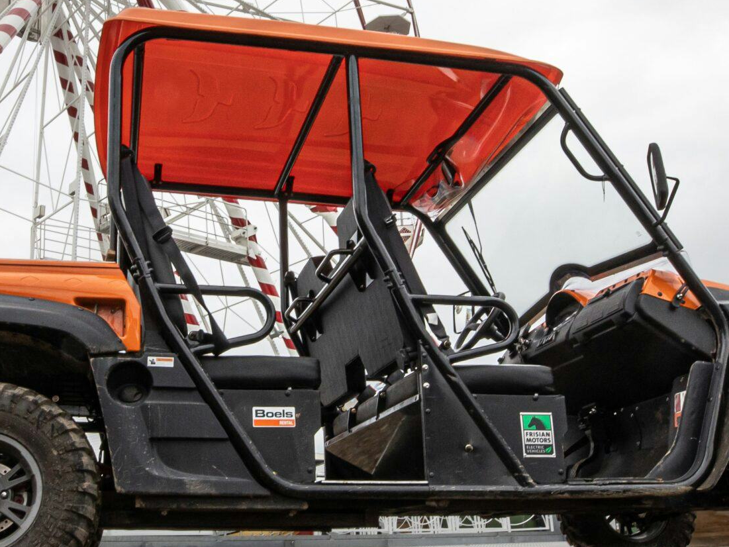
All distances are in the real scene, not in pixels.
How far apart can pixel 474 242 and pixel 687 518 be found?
1841 mm

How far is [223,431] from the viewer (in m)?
3.17

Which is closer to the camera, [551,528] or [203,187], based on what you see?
[203,187]

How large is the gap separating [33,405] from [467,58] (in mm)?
2035

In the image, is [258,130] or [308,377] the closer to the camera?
[308,377]

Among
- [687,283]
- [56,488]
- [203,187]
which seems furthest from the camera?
[203,187]

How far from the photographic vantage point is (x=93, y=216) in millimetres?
14161

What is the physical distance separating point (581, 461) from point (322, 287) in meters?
1.41

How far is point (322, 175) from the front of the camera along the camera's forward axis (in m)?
4.41

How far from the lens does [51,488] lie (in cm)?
297

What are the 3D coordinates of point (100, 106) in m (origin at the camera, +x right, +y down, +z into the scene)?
(-1.05, -0.66, 3.57)

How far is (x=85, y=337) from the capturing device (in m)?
3.07

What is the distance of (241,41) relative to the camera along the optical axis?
11.2 feet

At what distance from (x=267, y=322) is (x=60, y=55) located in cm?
1151

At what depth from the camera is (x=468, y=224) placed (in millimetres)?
4328

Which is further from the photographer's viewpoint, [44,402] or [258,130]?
[258,130]

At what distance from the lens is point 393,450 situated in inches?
137

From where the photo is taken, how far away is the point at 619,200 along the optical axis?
3.84 metres

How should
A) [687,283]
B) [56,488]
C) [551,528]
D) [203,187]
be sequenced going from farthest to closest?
[551,528] → [203,187] → [687,283] → [56,488]

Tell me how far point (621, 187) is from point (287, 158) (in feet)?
4.91

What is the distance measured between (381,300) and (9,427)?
1.43 meters

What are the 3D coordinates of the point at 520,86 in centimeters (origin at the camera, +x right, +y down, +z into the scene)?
(65, -79, 383)

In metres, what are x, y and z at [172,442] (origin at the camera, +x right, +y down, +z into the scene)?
(-0.65, 0.56, 3.14)
